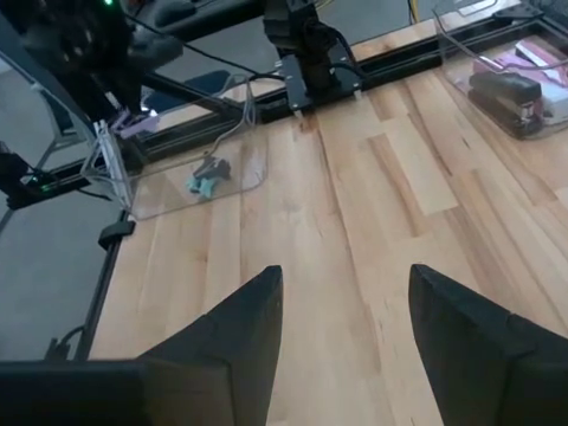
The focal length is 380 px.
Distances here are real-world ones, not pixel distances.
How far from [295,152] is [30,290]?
80.69 inches

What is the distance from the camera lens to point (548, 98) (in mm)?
437

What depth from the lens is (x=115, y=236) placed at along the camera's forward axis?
61.2 centimetres

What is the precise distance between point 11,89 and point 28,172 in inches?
197.25

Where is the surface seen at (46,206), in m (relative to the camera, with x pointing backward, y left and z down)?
(-2.647, 1.562, -0.042)

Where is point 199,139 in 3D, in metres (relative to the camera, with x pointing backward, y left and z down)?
(-0.710, 0.152, -0.134)

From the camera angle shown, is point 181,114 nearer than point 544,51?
No

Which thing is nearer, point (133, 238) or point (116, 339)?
point (116, 339)

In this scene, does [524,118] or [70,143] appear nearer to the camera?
[524,118]

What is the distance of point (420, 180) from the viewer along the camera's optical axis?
1.571ft

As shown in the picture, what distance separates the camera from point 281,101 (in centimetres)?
69.4

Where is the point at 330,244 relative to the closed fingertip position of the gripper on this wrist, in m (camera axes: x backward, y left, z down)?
(-0.352, -0.038, 0.019)

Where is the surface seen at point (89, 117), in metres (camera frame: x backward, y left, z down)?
(-0.663, 0.323, -0.159)

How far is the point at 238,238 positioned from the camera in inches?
20.50

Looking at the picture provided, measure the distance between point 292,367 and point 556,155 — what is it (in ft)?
1.270

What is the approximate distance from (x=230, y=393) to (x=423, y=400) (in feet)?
1.024

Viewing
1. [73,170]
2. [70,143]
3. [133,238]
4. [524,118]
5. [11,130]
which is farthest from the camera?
[11,130]

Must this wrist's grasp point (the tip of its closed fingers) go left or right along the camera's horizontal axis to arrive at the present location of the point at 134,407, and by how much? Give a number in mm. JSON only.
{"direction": "left", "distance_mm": 33}

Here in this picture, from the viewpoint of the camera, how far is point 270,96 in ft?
2.352

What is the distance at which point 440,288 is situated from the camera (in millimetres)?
85

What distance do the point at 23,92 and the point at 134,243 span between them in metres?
4.908

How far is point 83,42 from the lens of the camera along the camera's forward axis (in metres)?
0.414

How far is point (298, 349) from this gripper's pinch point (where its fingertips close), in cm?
30.0

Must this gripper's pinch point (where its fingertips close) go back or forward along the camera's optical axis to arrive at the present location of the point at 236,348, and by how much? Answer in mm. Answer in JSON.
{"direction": "back", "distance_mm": 46}

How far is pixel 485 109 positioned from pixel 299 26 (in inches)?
11.81

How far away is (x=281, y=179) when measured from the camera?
577 mm

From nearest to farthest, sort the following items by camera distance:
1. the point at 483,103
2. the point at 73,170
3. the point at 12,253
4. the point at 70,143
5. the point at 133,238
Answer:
the point at 483,103, the point at 133,238, the point at 73,170, the point at 12,253, the point at 70,143
